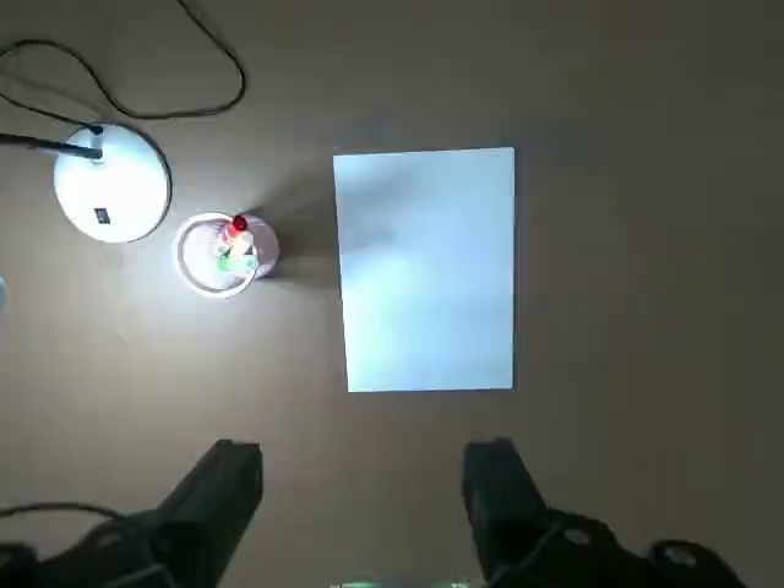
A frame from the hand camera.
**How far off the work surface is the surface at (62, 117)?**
About 1.1 in.

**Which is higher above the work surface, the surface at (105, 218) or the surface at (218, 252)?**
The surface at (218, 252).

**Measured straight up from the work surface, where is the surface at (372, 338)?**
About 0.0 in.

